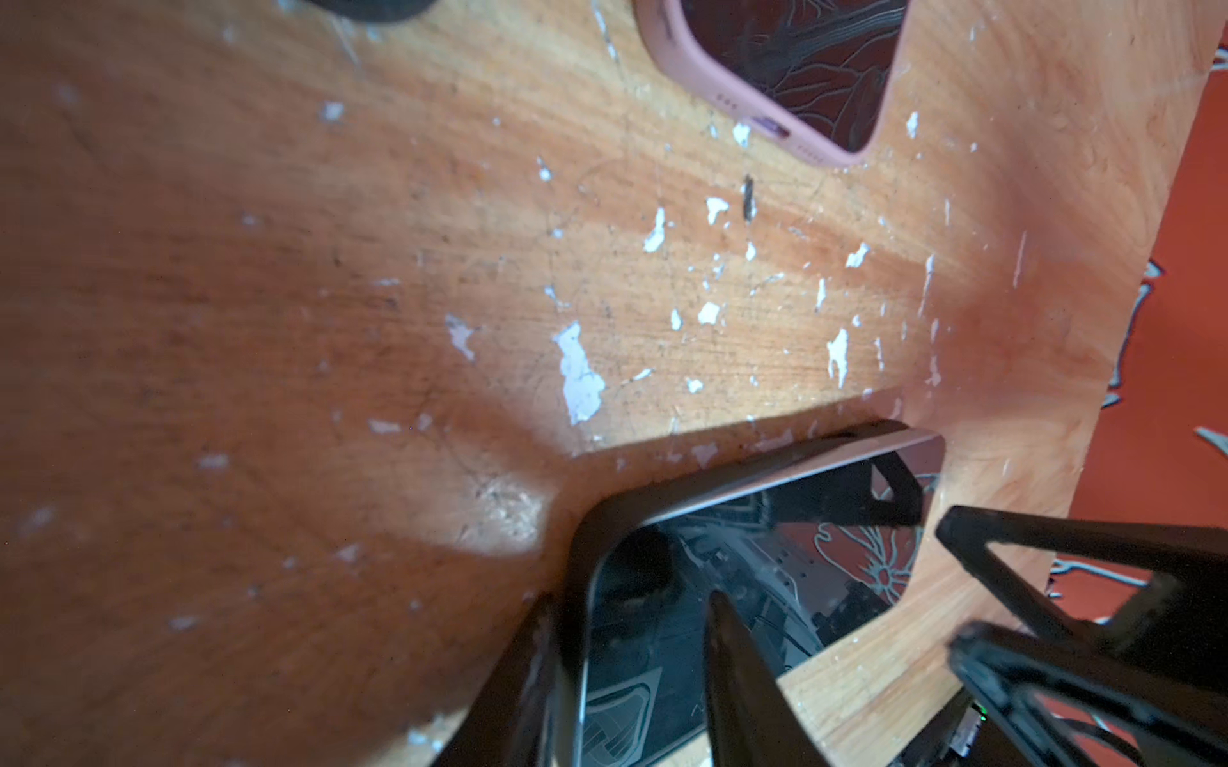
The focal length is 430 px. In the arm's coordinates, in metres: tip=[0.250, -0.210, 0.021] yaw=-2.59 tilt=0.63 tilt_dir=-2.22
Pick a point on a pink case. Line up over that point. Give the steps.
Pink case: pixel (784, 72)
Going straight down, the gripper lands at: (620, 617)
Offset right in the picture ≈ 0.042 m
Offset up in the picture ≈ 0.107 m
Picture right, in the arm's axes = (cos(yaw), sin(yaw)) = (cos(-2.59), sin(-2.59)) = (-0.852, -0.524)
Picture up, in the arm's axes = (-sin(yaw), cos(yaw)) = (0.524, -0.852)
Move = offset right · picture right + offset up · picture up = 0.042 · (-0.852, -0.524) + 0.107 · (0.524, -0.852) = (0.020, -0.113) m
Target = tip + move = (0.250, -0.210) + (0.020, -0.113) = (0.270, -0.323) m
Distance to move = √(0.020² + (-0.113)²) = 0.115 m
Lined up to begin with (within 0.02 m)? 0.115 ≥ 0.02, so no
